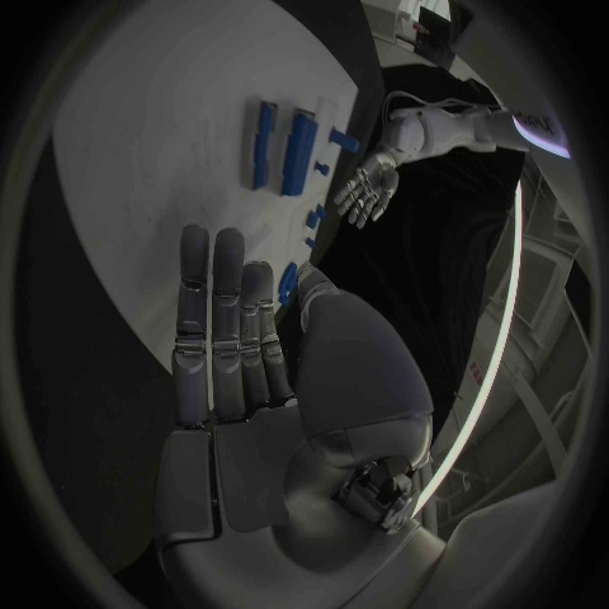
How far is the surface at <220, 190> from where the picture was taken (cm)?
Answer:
It's roughly 9.0 centimeters from the lens.
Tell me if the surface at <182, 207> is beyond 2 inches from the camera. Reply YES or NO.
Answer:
YES
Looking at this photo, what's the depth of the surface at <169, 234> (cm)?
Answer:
Around 7.1 centimeters.
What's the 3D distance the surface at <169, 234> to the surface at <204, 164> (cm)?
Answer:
Just about 3.4 centimeters.
